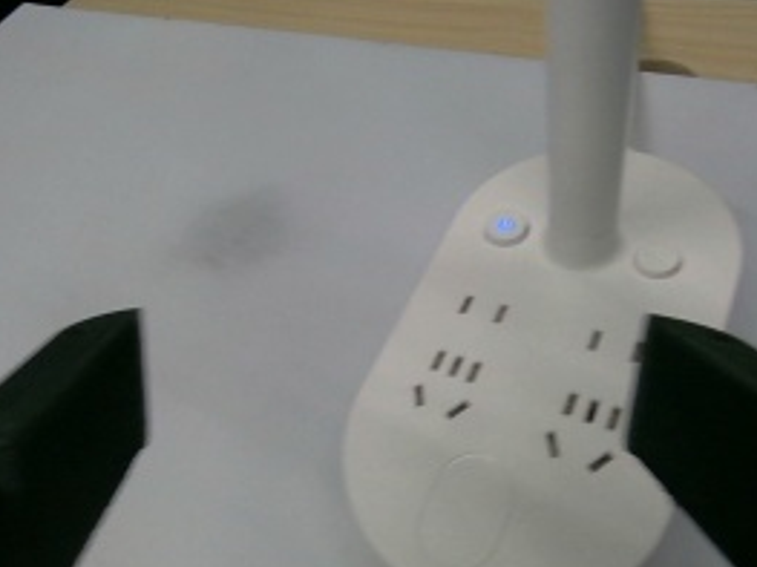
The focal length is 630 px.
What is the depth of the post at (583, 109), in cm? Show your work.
Real span: about 2.2 cm
Edge pixels: (548, 109), (631, 109)
Span in the image = 631 - 548 = 83 px
Depth = focal length * real span / span in the image = 630 * 2.2 / 83 = 16.7 cm
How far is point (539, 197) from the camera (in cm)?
23.4
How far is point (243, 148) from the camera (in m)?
0.354
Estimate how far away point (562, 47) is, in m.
0.153
